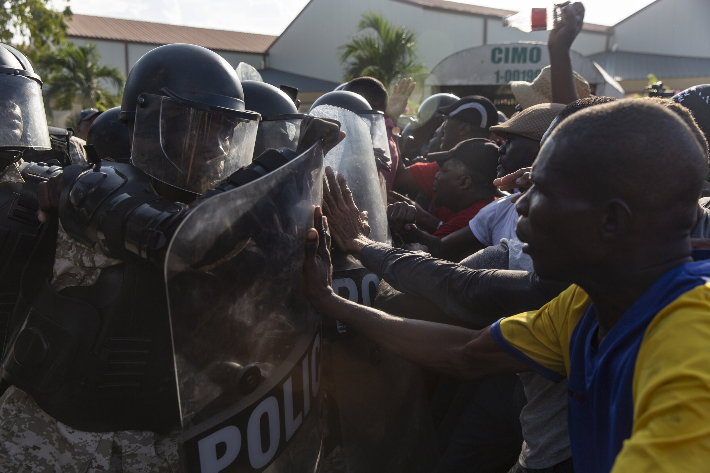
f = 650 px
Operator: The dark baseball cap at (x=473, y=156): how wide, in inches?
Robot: 8.3
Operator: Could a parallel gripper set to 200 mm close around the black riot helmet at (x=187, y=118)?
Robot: no
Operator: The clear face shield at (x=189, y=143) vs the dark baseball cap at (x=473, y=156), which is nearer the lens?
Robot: clear face shield
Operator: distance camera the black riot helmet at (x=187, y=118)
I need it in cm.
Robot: 147.1
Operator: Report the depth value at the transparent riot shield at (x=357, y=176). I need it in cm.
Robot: 178.6
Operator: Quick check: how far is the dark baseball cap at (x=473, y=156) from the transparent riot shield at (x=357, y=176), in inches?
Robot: 26.5
